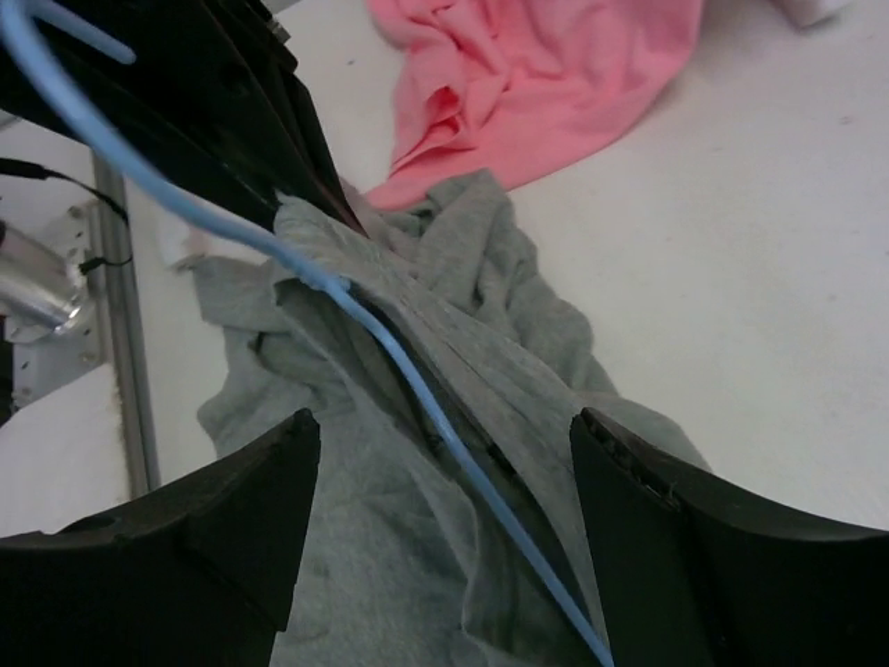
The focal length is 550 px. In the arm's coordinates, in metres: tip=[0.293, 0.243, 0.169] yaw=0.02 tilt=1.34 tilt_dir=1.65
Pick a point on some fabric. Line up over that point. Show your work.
Fabric: at (517, 89)
Spot straight below the gripper: (527, 526)
Gap right in the image ~ 0.021 m
Gap up in the image ~ 0.332 m
Image right, in the arm's axes = (cos(yaw), sin(yaw)) = (cos(0.02), sin(0.02)) = (1.000, 0.020)
Image up, in the arm's axes = (-sin(yaw), cos(yaw)) = (-0.020, 1.000)
Move = gap right * image right + gap up * image up = 0.021 * (1.000, 0.020) + 0.332 * (-0.020, 1.000) = (0.014, 0.332) m
Goal = tip + move = (0.293, 0.243) + (0.014, 0.332) = (0.307, 0.575) m
Length of the move = sqrt(0.014**2 + 0.332**2) = 0.332 m
Lined up before the move (within 0.02 m)? 0.332 >= 0.02, so no
